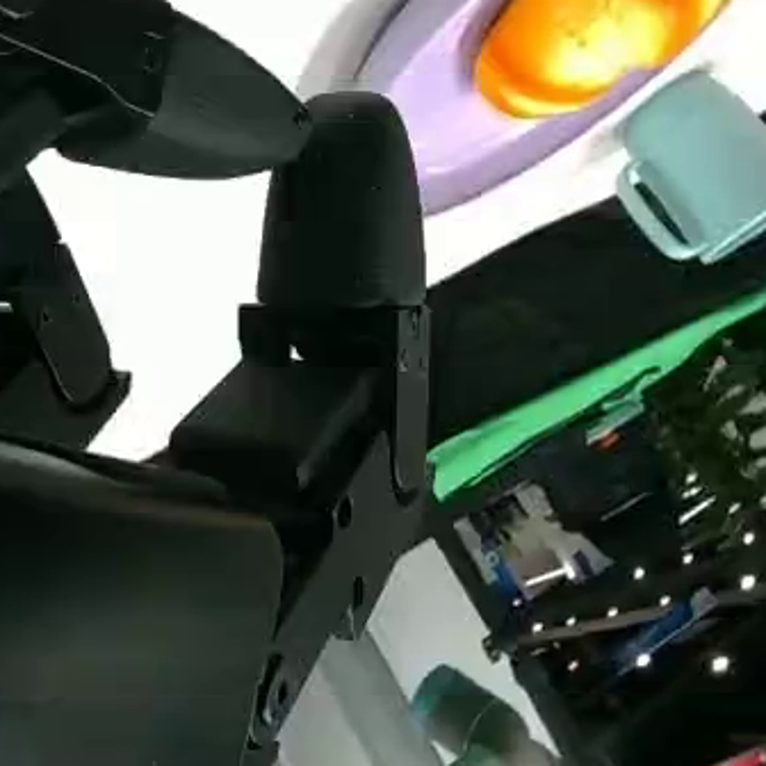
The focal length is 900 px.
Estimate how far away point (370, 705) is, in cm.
166.5
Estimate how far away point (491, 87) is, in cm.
33.0
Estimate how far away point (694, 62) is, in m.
0.511
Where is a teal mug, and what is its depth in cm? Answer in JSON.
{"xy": [712, 178], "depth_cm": 50.7}
